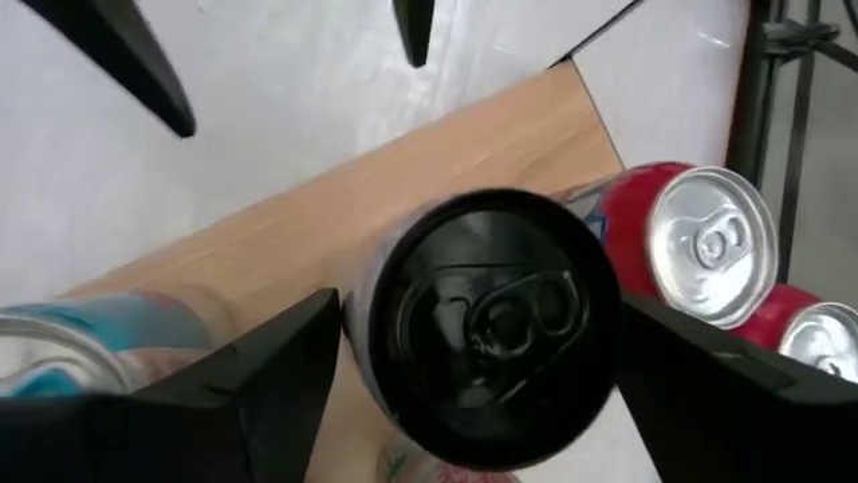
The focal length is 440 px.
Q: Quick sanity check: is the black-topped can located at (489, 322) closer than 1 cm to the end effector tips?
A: no
